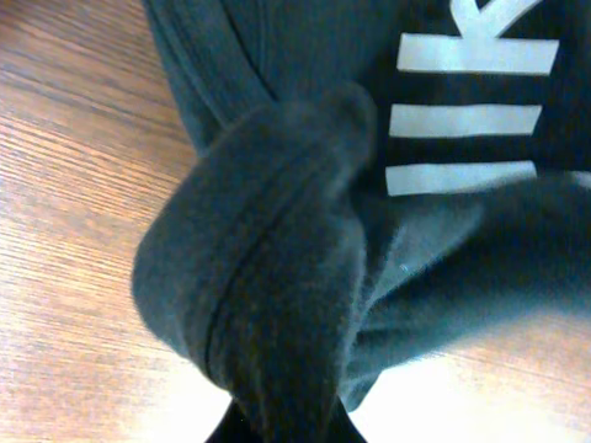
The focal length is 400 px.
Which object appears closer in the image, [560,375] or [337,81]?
[337,81]

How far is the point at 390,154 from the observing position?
0.193m

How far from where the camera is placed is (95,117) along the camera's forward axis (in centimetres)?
15.7

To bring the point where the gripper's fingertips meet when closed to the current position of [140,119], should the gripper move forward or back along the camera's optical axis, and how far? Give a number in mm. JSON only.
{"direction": "forward", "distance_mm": 66}

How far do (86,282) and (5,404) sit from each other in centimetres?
8.0

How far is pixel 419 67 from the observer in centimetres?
18.0

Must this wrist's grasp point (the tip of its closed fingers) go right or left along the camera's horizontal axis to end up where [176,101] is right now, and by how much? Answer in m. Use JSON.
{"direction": "left", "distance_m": 0.046}

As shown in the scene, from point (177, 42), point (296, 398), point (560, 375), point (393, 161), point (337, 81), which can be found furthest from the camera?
point (560, 375)

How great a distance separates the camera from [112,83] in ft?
0.505

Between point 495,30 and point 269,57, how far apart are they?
105 millimetres

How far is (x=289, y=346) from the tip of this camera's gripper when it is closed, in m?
0.011

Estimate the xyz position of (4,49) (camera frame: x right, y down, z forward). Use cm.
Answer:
(-10.5, -6.2, 14.1)

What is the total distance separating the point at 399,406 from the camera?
270 mm

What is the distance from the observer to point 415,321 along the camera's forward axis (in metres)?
0.222

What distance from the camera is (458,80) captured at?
0.187 metres

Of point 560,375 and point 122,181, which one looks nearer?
point 122,181

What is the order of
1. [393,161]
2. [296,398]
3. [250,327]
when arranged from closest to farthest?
[296,398], [250,327], [393,161]

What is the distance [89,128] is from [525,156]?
210 millimetres

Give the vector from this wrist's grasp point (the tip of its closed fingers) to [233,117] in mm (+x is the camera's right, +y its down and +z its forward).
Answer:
(-24, -77, 71)

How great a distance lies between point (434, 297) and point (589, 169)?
0.364 ft

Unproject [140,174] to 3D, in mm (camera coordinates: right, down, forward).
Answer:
(-66, -20, 169)

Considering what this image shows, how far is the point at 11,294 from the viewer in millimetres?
174

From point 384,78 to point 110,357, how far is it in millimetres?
189

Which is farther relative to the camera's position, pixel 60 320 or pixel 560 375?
pixel 560 375

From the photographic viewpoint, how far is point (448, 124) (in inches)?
7.64

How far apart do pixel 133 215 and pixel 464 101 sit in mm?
163

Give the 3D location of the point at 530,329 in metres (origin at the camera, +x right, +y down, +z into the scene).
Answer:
(0.161, 0.074, 0.274)
